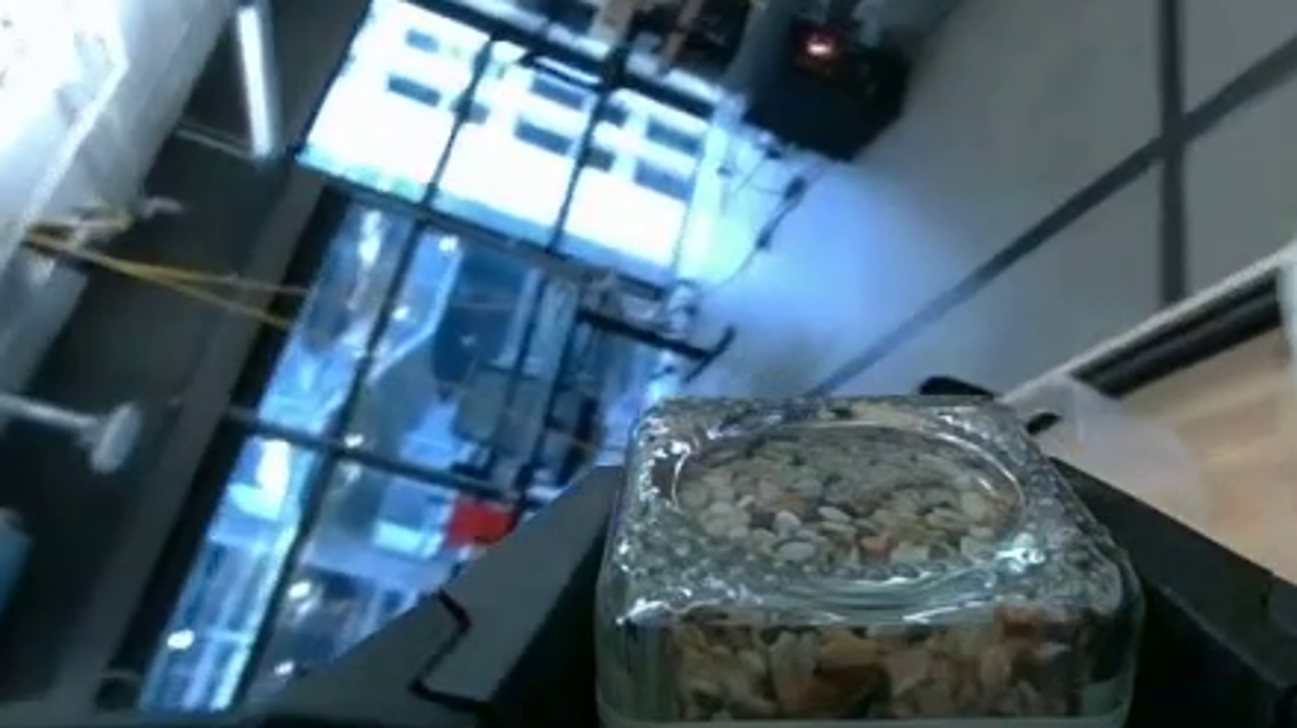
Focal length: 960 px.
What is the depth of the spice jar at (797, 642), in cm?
7.1
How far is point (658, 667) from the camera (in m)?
0.069
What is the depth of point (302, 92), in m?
4.616
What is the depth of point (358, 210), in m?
4.595
